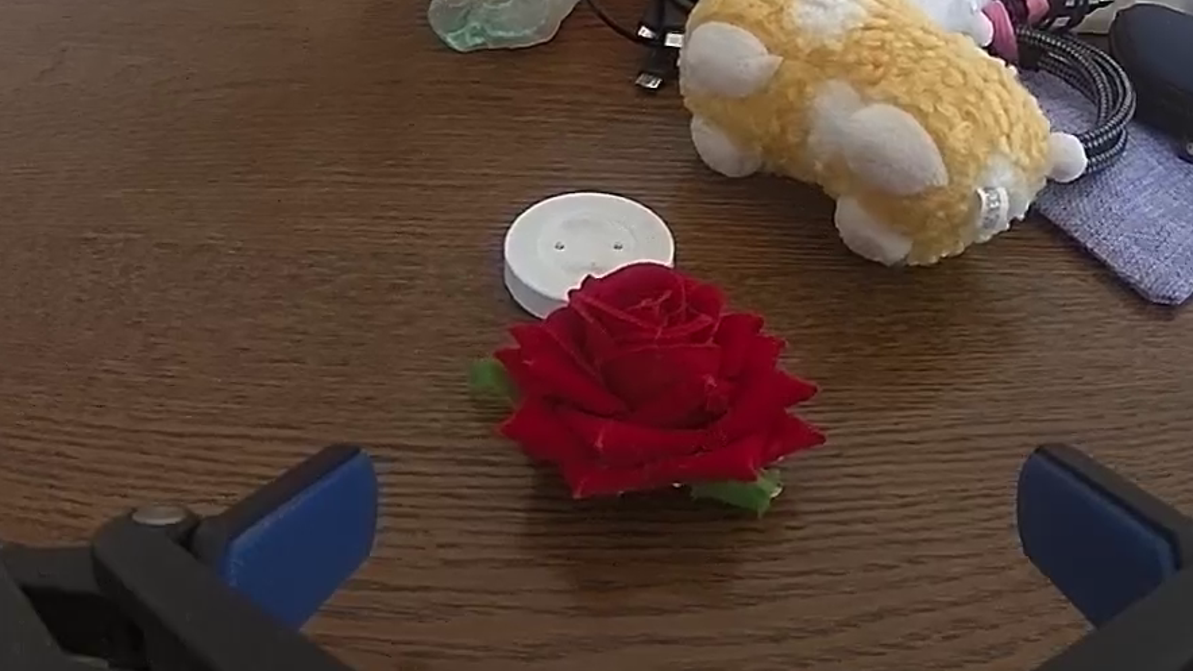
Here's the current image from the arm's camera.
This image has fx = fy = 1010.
Should a gripper that must stay clear of the red rose near (640, 385) avoid moving right from the yellow-and-white plush toy near (836, 61), as seen by the camera?
Answer: no
To shift a digital zoom from framing the red rose near (640, 385) to framing the yellow-and-white plush toy near (836, 61), which horizontal direction must the view pan in the image, left or right?
Answer: right
Suppose you tipped the photo onto its side so its top edge faced right. Which of the red rose near (640, 385) or the yellow-and-white plush toy near (836, 61) would sit nearer the left edge?
Answer: the red rose
